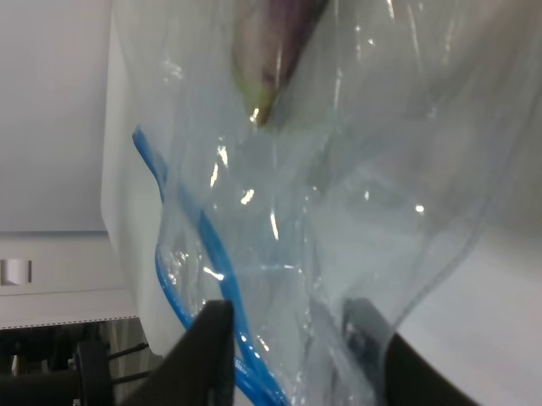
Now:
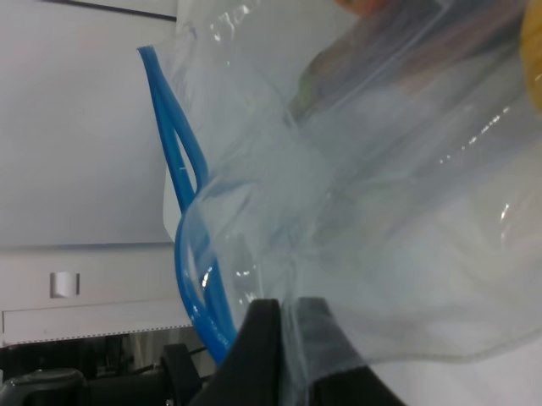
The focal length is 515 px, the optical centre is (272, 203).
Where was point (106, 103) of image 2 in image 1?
[37, 83]
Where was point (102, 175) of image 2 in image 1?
[36, 159]
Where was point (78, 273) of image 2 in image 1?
[30, 260]
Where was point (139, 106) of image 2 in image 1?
[73, 86]
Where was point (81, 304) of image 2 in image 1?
[33, 292]
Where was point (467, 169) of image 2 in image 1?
[327, 163]
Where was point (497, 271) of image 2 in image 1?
[346, 281]
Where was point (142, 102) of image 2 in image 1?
[77, 83]
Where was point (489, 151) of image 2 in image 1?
[347, 143]
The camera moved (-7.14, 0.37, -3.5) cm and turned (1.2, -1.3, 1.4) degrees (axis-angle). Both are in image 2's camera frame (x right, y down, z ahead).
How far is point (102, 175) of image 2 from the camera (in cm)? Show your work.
Same point in image 1: (36, 159)
Lens distortion: small
Corrected for the turn = (36, 159) rotated by (-1.2, 1.3, -1.4) degrees = (49, 176)
Shift in x = 49 - 102 = -53 px
Pixels from centre = 49 - 272 = -223 px
Depth = (focal length · move right - pixels from centre · move ahead) / shift = (515 · (-7.14) - (-223) · (-3.5)) / (-53) = (-3677.1 - 780.5) / (-53) = -4457.6 / (-53) = 84.1 cm
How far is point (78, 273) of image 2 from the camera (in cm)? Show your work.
Same point in image 1: (30, 260)
Lens distortion: small
Corrected for the turn = (30, 260) rotated by (-1.2, 1.3, -1.4) degrees = (45, 276)
Shift in x = 45 - 78 = -33 px
Pixels from centre = 45 - 272 = -227 px
Depth = (focal length · move right - pixels from centre · move ahead) / shift = (515 · (-7.14) - (-227) · (-3.5)) / (-33) = (-3677.1 - 794.5) / (-33) = -4471.6 / (-33) = 135.5 cm
